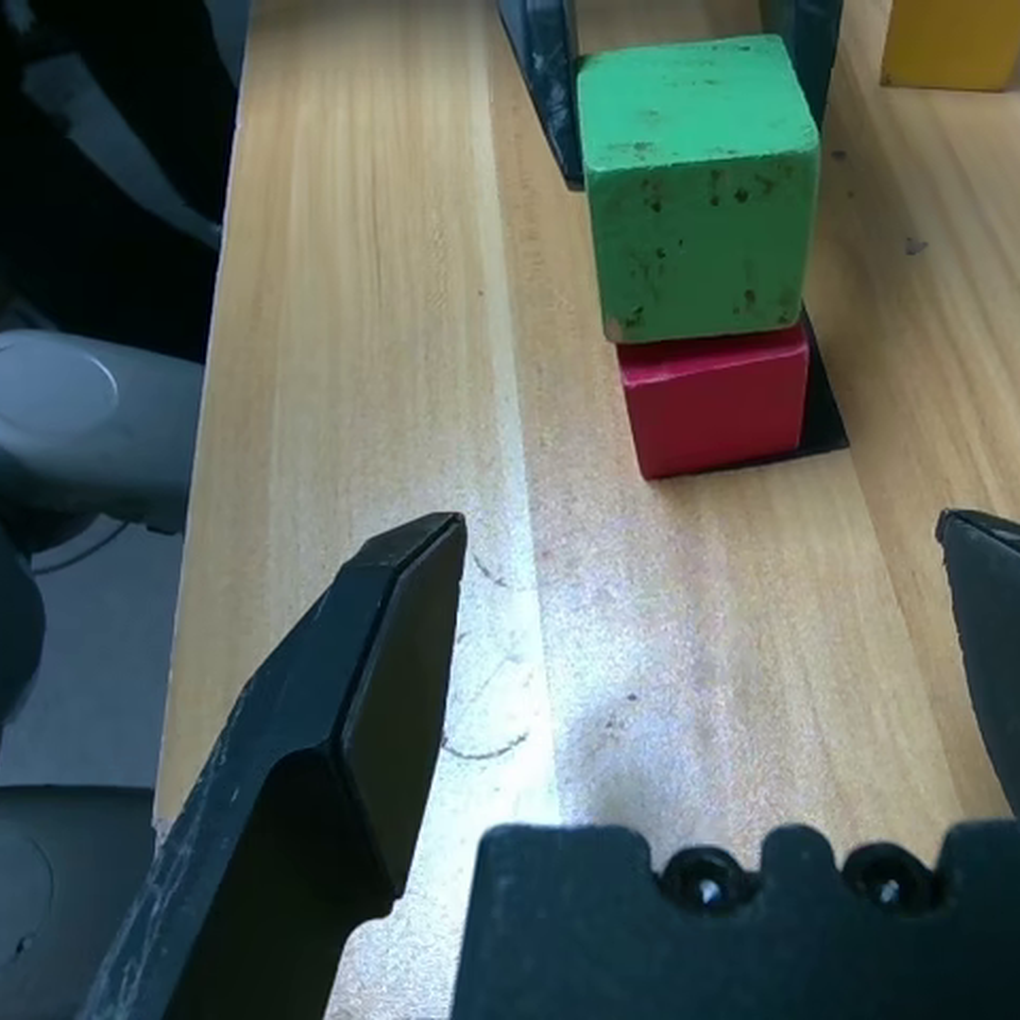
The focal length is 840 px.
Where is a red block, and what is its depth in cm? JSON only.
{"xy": [715, 400], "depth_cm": 18.0}
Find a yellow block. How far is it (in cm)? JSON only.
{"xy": [955, 37], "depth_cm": 24.4}
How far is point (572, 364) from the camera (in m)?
0.224
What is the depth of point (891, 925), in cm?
5.6
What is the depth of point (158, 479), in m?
0.432
